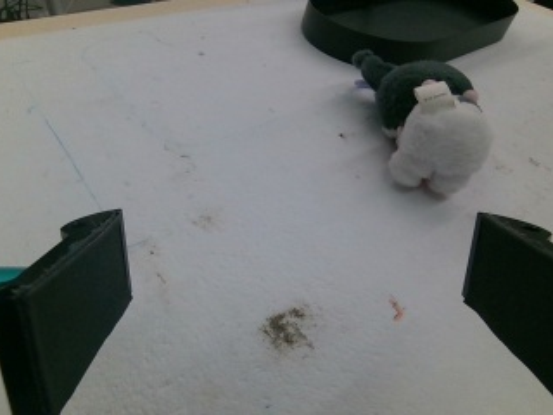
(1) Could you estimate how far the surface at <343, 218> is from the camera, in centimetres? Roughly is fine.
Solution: 22 centimetres
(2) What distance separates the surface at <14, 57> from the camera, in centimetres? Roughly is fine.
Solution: 29 centimetres
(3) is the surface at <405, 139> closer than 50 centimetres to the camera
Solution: yes
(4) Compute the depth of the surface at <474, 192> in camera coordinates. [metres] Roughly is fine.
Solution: 0.25 metres
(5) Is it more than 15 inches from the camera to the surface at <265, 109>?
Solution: no
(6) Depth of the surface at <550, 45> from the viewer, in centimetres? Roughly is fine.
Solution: 49 centimetres
